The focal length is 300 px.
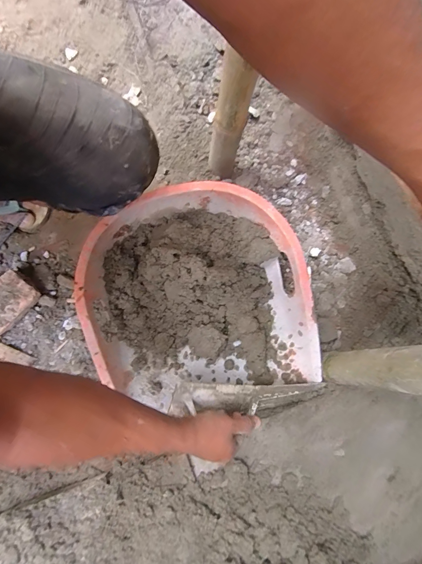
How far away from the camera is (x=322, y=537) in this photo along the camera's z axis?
18.97 inches

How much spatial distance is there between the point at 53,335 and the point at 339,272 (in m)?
0.652

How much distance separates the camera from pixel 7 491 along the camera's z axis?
1.657ft

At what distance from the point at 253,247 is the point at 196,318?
0.179 m

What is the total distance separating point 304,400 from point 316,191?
19.25 inches

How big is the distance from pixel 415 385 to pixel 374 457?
0.991 feet

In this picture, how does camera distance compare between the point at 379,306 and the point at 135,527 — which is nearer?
the point at 135,527

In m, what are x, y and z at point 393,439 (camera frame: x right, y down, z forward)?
(0.344, 0.301, 0.563)

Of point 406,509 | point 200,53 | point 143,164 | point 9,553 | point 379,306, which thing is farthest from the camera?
point 200,53

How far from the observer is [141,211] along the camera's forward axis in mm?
571

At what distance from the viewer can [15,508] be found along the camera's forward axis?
48.8 centimetres

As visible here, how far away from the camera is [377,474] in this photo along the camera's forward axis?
542 mm

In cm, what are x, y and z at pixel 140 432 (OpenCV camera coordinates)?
(-9.0, 19.0, 35.8)

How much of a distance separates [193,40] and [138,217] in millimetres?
563

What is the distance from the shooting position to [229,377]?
1.916 feet

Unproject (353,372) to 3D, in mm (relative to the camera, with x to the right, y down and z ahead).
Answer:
(223, 145, 474)

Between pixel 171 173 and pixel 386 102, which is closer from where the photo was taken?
pixel 386 102

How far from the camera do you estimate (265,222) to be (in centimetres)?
58.0

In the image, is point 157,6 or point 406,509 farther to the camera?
point 157,6

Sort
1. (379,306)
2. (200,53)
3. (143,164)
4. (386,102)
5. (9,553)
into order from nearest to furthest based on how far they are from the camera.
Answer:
(386,102) → (143,164) → (9,553) → (379,306) → (200,53)

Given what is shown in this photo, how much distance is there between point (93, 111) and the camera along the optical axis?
37.1 cm

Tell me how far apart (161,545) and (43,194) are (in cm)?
58.4

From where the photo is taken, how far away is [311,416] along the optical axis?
56.2cm
